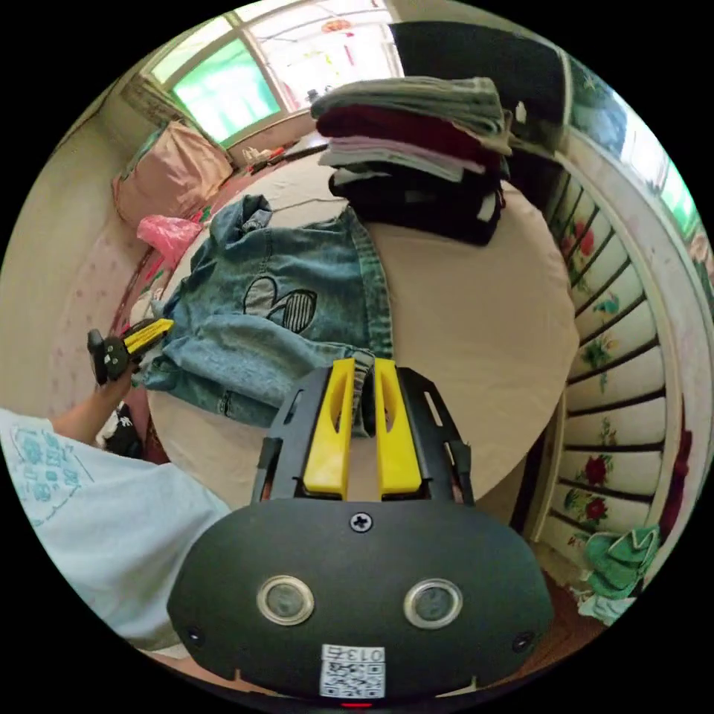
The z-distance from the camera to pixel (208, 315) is 0.472 m.
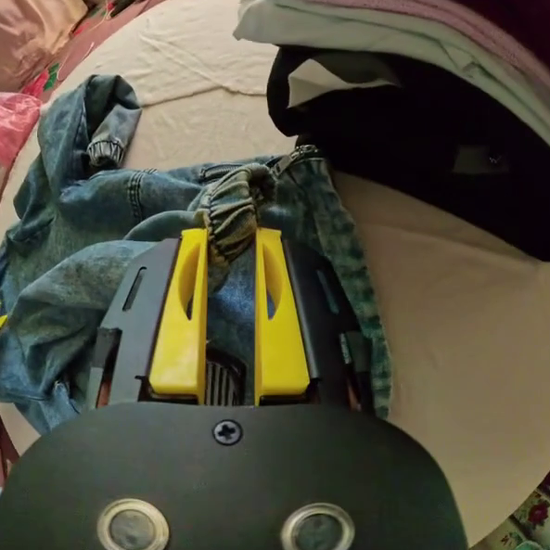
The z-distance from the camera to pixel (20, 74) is 0.761 m.
